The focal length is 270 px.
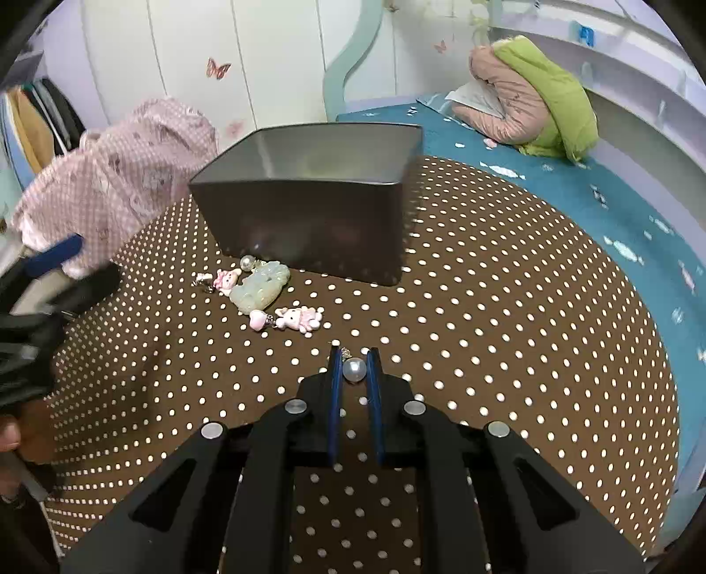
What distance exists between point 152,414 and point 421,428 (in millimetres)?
155

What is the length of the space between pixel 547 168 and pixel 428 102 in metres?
0.811

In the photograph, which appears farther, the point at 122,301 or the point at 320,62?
the point at 320,62

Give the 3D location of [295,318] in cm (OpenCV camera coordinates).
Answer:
(-3.1, 1.7, 14.6)

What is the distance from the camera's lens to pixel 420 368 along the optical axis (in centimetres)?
12.9

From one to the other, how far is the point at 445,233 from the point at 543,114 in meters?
1.091

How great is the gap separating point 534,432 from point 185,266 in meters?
0.266

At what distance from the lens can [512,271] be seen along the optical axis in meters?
0.159

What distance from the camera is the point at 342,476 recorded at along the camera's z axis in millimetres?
99

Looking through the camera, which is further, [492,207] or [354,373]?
[492,207]

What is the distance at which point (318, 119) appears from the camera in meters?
1.246

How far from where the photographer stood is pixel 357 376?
4.96 inches

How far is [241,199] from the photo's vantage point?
145mm

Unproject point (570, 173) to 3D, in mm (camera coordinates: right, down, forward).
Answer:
(897, -471, 779)

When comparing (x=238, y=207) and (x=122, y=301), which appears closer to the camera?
(x=238, y=207)

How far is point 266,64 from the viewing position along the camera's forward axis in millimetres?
928

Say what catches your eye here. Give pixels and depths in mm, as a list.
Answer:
- blue bed (574,186): 720 mm
- small pearl (354,370): 126 mm
- pale jade pendant (260,287): 163 mm
- pink charm (227,278): 175 mm
- box (309,212): 137 mm

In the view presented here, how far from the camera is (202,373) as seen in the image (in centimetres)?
13.6
